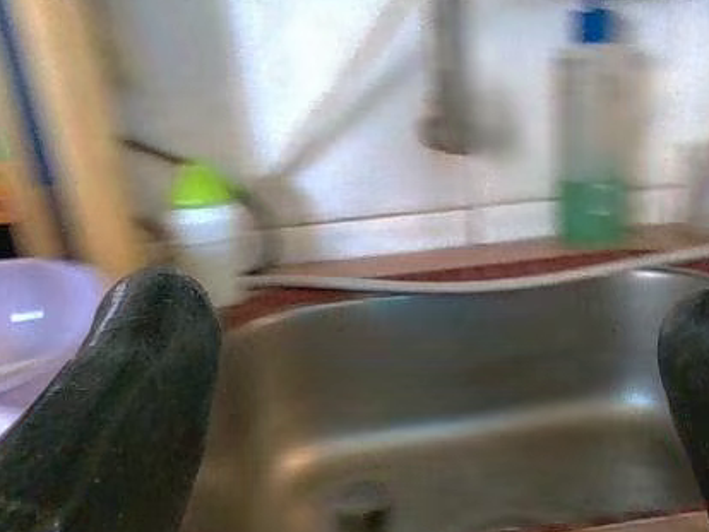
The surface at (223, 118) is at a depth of six hundred eighteen millimetres.
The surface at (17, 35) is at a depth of four hundred thirty-four millimetres.
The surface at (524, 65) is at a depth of six hundred nineteen millimetres.
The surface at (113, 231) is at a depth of five hundred nine millimetres.
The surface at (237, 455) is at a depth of five hundred four millimetres.
